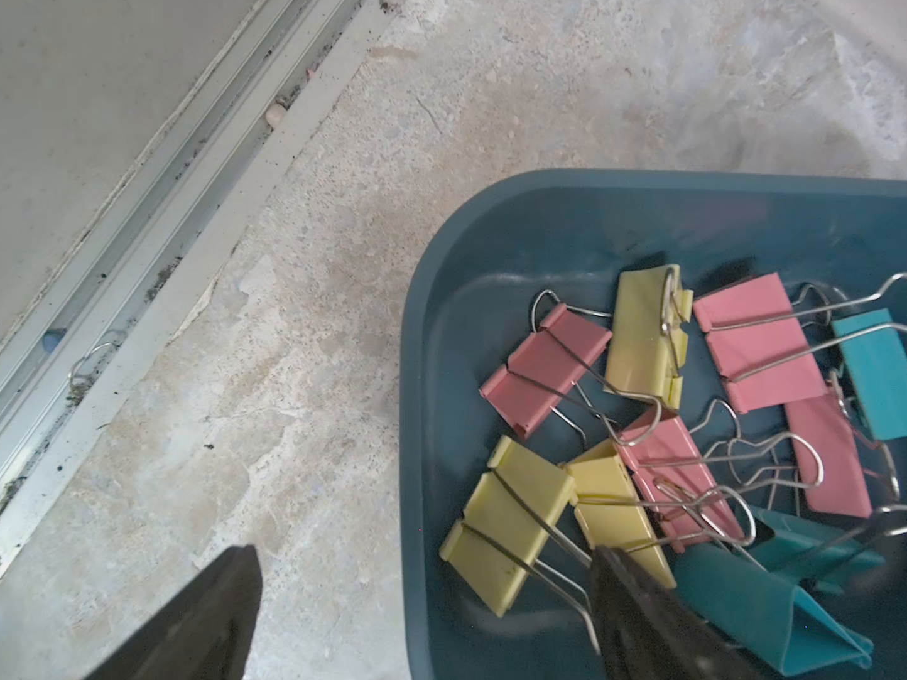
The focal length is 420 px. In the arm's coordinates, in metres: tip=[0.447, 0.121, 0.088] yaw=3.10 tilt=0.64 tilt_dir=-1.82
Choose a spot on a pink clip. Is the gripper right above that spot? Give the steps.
Pink clip: at (538, 360)
Where the gripper would land: (425, 524)
Offset right in the image ≈ 0.053 m
Offset up in the image ≈ 0.042 m
Image right, in the arm's axes = (cos(yaw), sin(yaw)) = (cos(3.10), sin(3.10)) = (-0.999, 0.042)
Image up, in the arm's axes = (-sin(yaw), cos(yaw)) = (-0.042, -0.999)
Move = offset right · image right + offset up · image up = 0.053 · (-0.999, 0.042) + 0.042 · (-0.042, -0.999) = (-0.055, -0.040) m
New position = tip + move = (0.447, 0.121) + (-0.055, -0.040) = (0.392, 0.081) m
Length of the move = √((-0.055)² + (-0.040)²) = 0.068 m
Lined up (within 0.02 m)? 0.068 ≥ 0.02, so no
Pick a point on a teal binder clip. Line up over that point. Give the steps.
Teal binder clip: at (752, 604)
Where the gripper would land: (425, 524)
Offset right in the image ≈ 0.112 m
Offset up in the image ≈ -0.034 m
Image right, in the arm's axes = (cos(yaw), sin(yaw)) = (cos(3.10), sin(3.10)) = (-0.999, 0.042)
Image up, in the arm's axes = (-sin(yaw), cos(yaw)) = (-0.042, -0.999)
Move = offset right · image right + offset up · image up = 0.112 · (-0.999, 0.042) + (-0.034) · (-0.042, -0.999) = (-0.110, 0.039) m
New position = tip + move = (0.447, 0.121) + (-0.110, 0.039) = (0.337, 0.160) m
Length of the move = √((-0.110)² + 0.039²) = 0.117 m
Lined up before the move (within 0.02 m)? 0.117 ≥ 0.02, so no
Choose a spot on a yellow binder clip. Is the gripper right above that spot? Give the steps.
Yellow binder clip: at (647, 353)
Where the gripper would land: (425, 524)
Offset right in the image ≈ 0.094 m
Offset up in the image ≈ 0.045 m
Image right, in the arm's axes = (cos(yaw), sin(yaw)) = (cos(3.10), sin(3.10)) = (-0.999, 0.042)
Image up, in the arm's axes = (-sin(yaw), cos(yaw)) = (-0.042, -0.999)
Move = offset right · image right + offset up · image up = 0.094 · (-0.999, 0.042) + 0.045 · (-0.042, -0.999) = (-0.096, -0.041) m
New position = tip + move = (0.447, 0.121) + (-0.096, -0.041) = (0.351, 0.080) m
Length of the move = √((-0.096)² + (-0.041)²) = 0.104 m
Lined up (within 0.02 m)? 0.104 ≥ 0.02, so no
